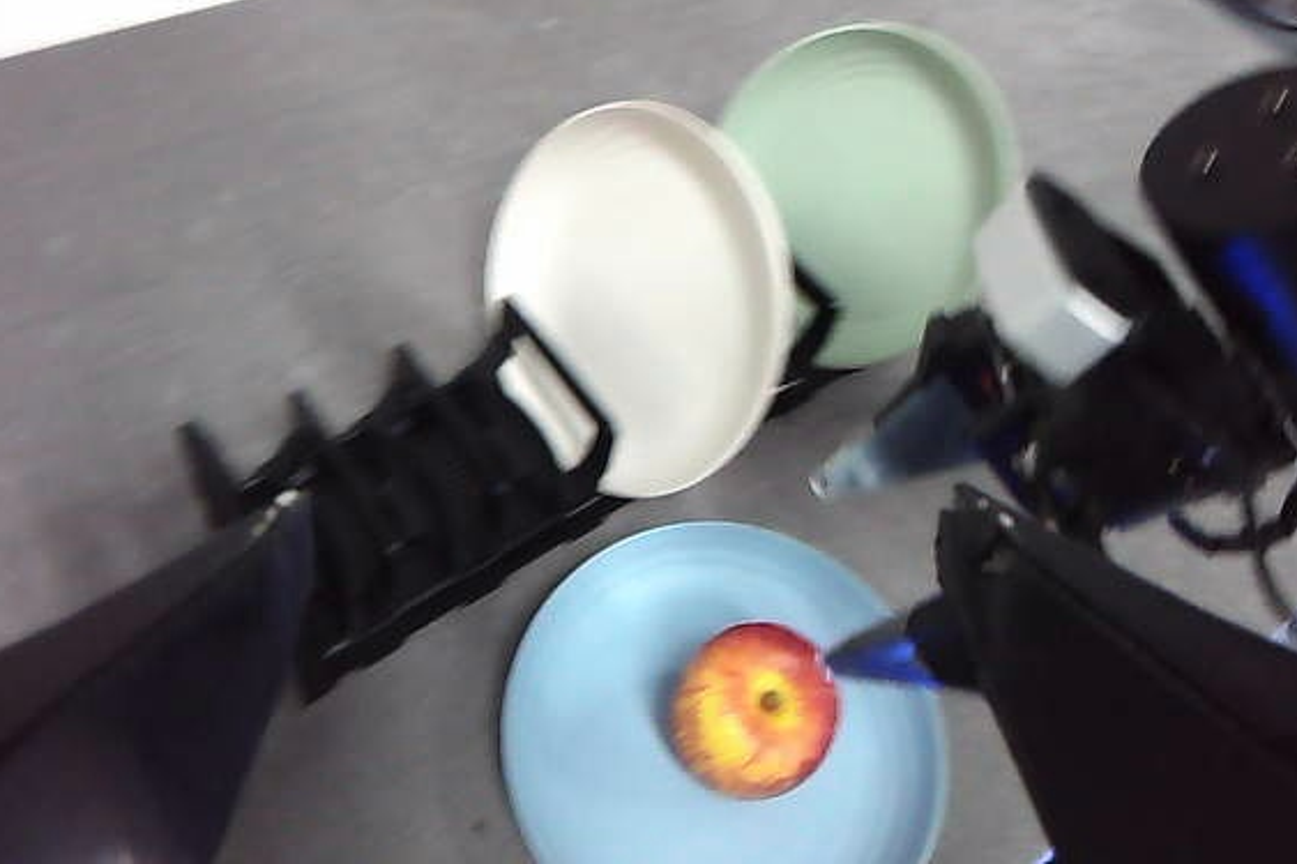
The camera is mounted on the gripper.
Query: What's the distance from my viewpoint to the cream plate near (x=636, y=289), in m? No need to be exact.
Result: Close to 0.57 m.
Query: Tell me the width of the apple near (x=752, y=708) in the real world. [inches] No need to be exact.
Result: Probably around 3 in.
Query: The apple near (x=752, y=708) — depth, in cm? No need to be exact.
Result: 45 cm or so.
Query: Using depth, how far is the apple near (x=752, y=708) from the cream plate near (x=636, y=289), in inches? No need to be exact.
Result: roughly 9 in
